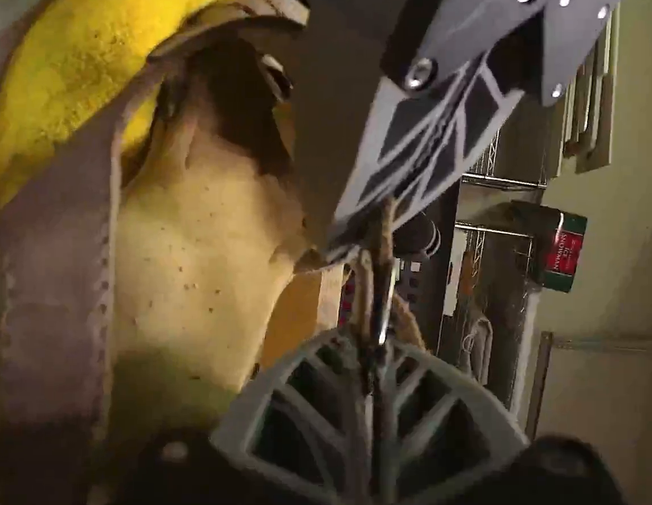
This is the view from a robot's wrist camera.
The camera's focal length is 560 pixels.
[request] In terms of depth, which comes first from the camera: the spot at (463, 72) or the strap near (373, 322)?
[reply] The spot at (463, 72) is in front.
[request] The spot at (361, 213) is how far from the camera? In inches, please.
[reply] I'd estimate 4.7 inches.
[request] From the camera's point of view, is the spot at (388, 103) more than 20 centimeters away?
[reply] nope
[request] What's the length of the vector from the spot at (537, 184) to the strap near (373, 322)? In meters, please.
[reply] 2.351 meters or so.
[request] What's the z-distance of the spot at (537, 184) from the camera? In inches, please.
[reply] Approximately 89.8 inches.
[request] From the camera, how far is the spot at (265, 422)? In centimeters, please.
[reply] It's about 9.2 centimeters away.
